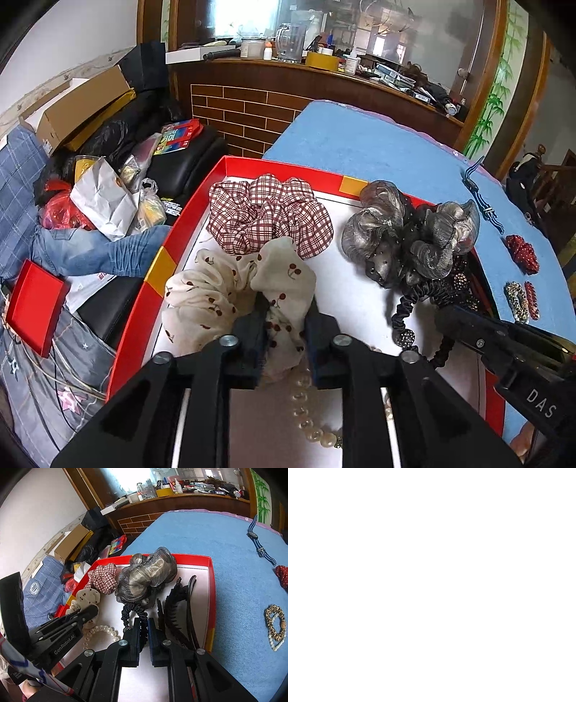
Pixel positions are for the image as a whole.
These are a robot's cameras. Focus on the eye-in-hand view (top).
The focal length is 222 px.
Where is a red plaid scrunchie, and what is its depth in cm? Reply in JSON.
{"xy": [267, 211], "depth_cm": 14.5}
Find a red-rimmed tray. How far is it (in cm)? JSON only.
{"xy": [155, 266], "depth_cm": 11.2}
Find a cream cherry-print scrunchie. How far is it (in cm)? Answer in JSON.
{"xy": [216, 288], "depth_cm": 10.6}
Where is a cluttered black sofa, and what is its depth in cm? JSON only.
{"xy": [180, 158], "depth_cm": 67.9}
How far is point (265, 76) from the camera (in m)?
0.60
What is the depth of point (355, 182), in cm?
19.6
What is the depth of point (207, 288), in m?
0.10
